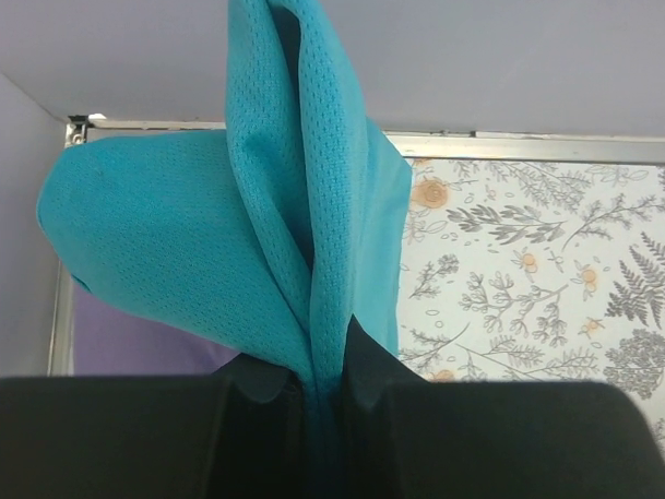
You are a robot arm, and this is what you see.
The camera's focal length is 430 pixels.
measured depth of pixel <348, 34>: 26.9 cm
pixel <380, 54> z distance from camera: 29.2 cm
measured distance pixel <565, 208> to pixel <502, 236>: 6.9 cm
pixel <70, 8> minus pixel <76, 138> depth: -14.2 cm
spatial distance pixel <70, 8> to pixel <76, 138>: 16.9 cm
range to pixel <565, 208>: 39.7 cm
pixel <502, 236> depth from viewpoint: 38.5 cm
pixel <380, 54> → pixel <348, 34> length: 3.2 cm
